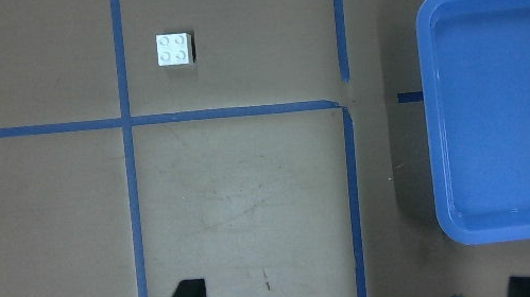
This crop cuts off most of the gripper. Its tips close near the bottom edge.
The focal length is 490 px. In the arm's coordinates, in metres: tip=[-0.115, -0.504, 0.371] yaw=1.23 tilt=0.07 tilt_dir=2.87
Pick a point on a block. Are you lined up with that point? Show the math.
Block: at (173, 47)
Where the gripper would land: (335, 147)
Offset right in the picture: about -0.175 m
Offset up in the picture: about 0.112 m
Picture right, in the arm's axes = (cos(yaw), sin(yaw)) = (cos(1.23), sin(1.23)) = (0.334, 0.942)
Picture up, in the arm's axes = (-sin(yaw), cos(yaw)) = (-0.942, 0.334)
Move = offset right * picture right + offset up * picture up = -0.175 * (0.334, 0.942) + 0.112 * (-0.942, 0.334) = (-0.164, -0.127) m
Goal = tip + move = (-0.115, -0.504) + (-0.164, -0.127) = (-0.279, -0.631) m
Length of the move = sqrt((-0.164)^2 + (-0.127)^2) = 0.207 m
Lined up (within 0.02 m)? 0.207 >= 0.02, so no
